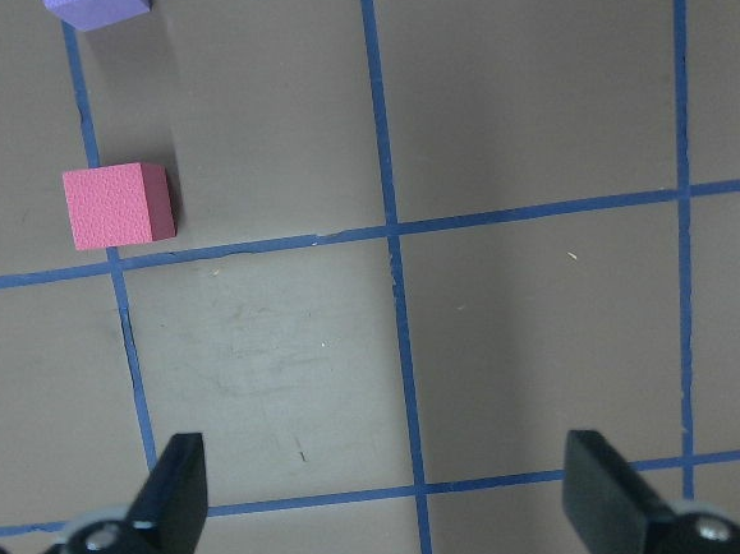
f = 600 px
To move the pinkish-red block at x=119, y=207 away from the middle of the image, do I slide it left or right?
Left.
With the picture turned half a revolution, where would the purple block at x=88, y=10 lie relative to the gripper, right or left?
Right.
